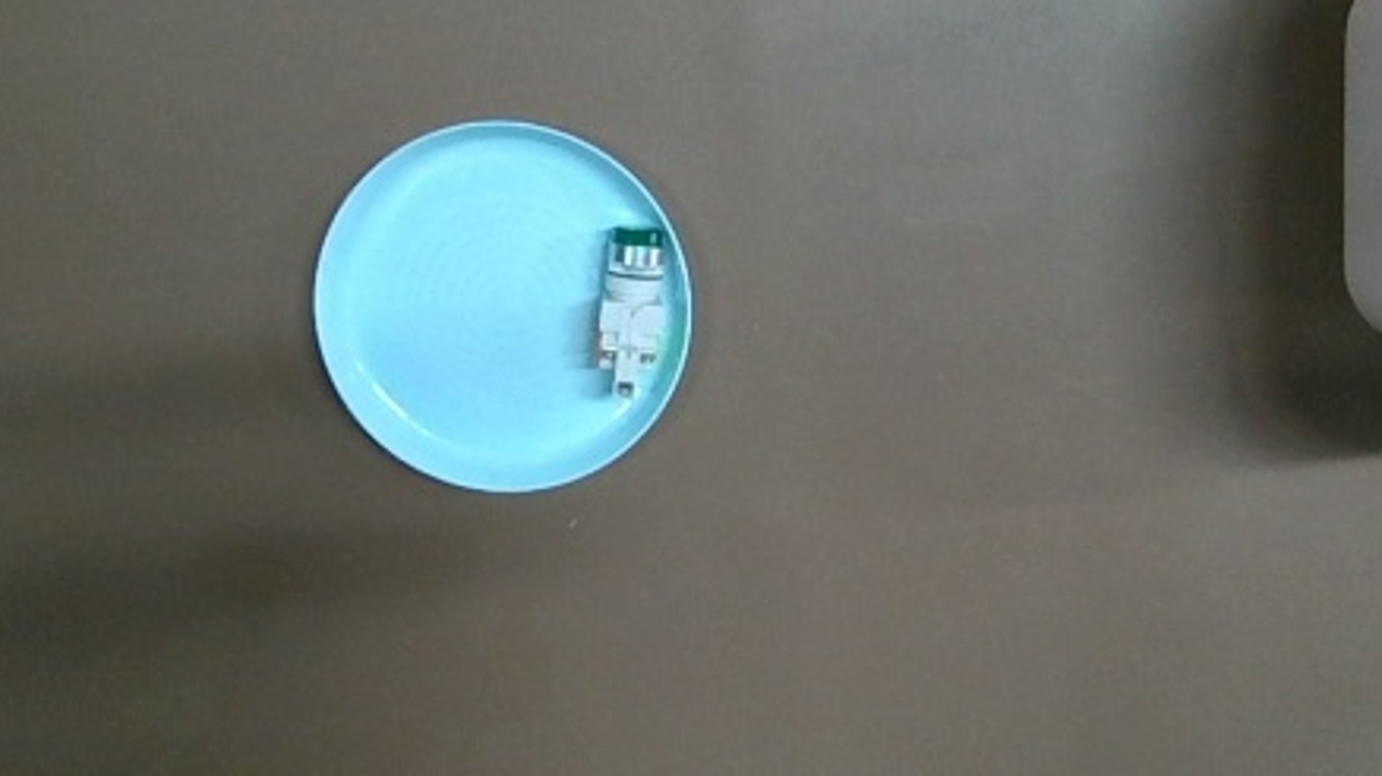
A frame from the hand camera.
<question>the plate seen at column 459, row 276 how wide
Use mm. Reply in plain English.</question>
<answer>The real-world width of the plate seen at column 459, row 276 is close to 186mm.</answer>
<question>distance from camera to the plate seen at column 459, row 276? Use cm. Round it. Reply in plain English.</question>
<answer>The distance from the camera to the plate seen at column 459, row 276 is 61cm.</answer>
